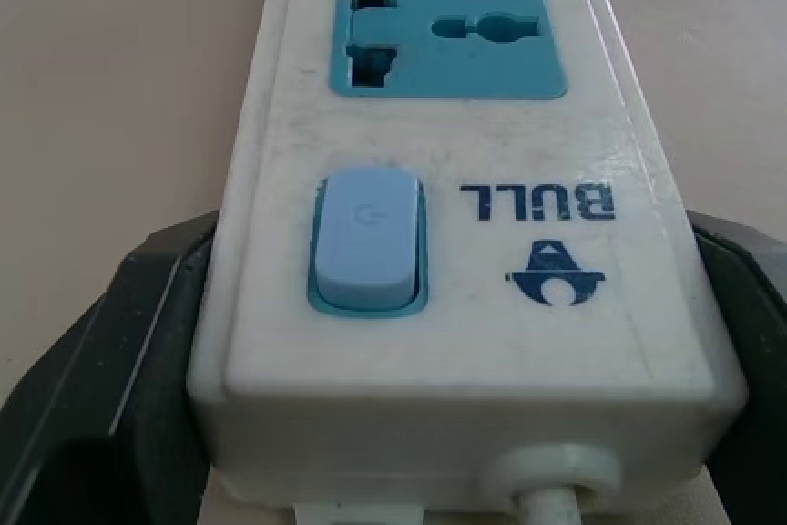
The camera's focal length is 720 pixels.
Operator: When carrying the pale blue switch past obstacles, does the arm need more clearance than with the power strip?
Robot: no
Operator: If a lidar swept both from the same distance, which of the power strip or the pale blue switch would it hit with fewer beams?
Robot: the pale blue switch
